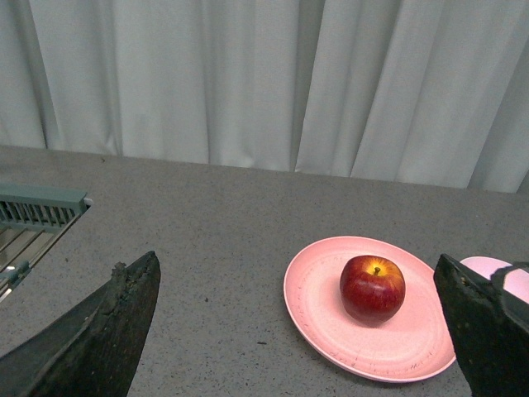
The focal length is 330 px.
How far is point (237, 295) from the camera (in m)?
0.455
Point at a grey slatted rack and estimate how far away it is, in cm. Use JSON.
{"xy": [37, 214], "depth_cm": 65.4}
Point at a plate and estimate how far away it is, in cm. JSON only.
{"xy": [408, 349], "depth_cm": 39.4}
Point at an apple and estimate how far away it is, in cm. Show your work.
Location: (372, 280)
Endpoints: (372, 255), (372, 325)
Span in pixels = 325 − 255 = 70 px
Actual span ≈ 8.5 cm
Depth = focal length × actual span / span in pixels = 330 × 8.5 / 70 = 40.1 cm
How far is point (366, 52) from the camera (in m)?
0.621
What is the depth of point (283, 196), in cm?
67.7
